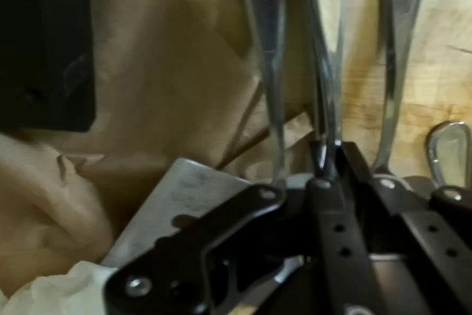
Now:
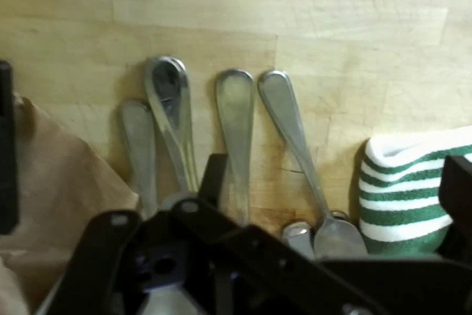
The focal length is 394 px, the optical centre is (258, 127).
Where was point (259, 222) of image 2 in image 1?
[402, 123]
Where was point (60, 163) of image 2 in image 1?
[151, 30]
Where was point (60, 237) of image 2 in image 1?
[150, 137]
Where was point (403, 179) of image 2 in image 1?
out of view
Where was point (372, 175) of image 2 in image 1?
out of view
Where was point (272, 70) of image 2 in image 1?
out of view
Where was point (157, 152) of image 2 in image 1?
[285, 17]
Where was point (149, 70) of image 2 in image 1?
out of view
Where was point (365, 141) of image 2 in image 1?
out of view
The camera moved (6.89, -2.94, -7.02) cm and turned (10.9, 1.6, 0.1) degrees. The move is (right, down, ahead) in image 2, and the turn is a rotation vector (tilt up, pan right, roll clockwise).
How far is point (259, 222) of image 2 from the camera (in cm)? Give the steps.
Match in image 1: (402, 123)
Lens distortion: small
With the camera's turn undone = (402, 123) rotated by (-10.9, -1.6, -0.1) degrees = (392, 198)
Shift in x = 392 - 259 = 133 px
Pixels from centre = 392 - 258 = 134 px
Depth = (focal length * move right - pixels from centre * move ahead) / shift = (394 * 6.89 - 134 * (-7.02)) / 133 = (2714.66 - (-940.68)) / 133 = 3655.34 / 133 = 27.5 cm
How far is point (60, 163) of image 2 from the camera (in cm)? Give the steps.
Match in image 1: (151, 30)
Lens distortion: small
With the camera's turn undone = (151, 30) rotated by (-10.9, -1.6, -0.1) degrees = (142, 107)
Shift in x = 142 - 60 = 82 px
Pixels from centre = 142 - 258 = -116 px
Depth = (focal length * move right - pixels from centre * move ahead) / shift = (394 * 6.89 - (-116) * (-7.02)) / 82 = (2714.66 - 814.32) / 82 = 1900.34 / 82 = 23.2 cm
